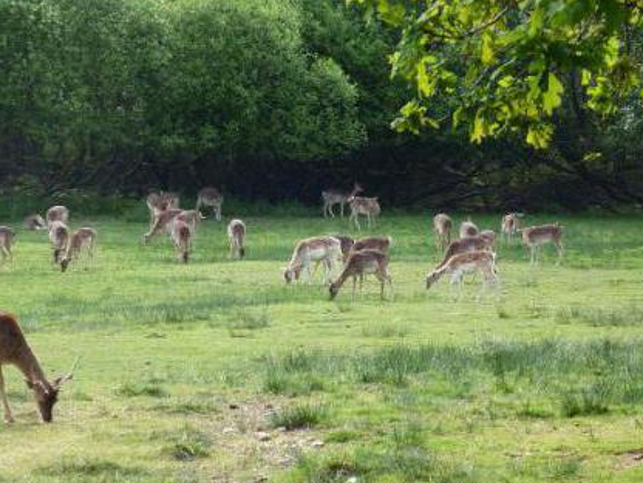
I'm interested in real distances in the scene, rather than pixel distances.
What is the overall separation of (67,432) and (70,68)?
3680 centimetres

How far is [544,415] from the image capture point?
474 inches

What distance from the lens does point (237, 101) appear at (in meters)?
48.0

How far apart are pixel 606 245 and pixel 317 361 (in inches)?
835

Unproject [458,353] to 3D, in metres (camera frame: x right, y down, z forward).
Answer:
(1.62, 1.33, 15.85)

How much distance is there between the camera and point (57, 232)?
3169cm

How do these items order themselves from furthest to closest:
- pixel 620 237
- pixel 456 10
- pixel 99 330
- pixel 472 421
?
pixel 620 237 → pixel 99 330 → pixel 472 421 → pixel 456 10

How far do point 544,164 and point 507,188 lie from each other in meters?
1.82

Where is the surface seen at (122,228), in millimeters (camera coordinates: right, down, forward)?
(-6558, -434, 43645)

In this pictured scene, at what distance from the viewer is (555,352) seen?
15.7 metres

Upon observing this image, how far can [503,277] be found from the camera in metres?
27.4

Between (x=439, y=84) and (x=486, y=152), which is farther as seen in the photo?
(x=486, y=152)

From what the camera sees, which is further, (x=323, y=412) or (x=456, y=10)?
(x=323, y=412)

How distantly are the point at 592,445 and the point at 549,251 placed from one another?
2358cm

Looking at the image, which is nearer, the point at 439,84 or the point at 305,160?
the point at 439,84

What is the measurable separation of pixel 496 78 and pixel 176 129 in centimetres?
4113

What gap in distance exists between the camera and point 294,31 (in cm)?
4845

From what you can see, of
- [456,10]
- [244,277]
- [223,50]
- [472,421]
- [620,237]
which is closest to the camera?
[456,10]

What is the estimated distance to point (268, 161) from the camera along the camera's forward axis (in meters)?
55.6

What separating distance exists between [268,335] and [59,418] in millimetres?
6253

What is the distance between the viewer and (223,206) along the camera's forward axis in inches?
2082

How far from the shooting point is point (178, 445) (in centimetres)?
1102

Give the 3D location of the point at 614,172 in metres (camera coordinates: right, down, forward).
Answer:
(11.88, -2.79, 54.47)
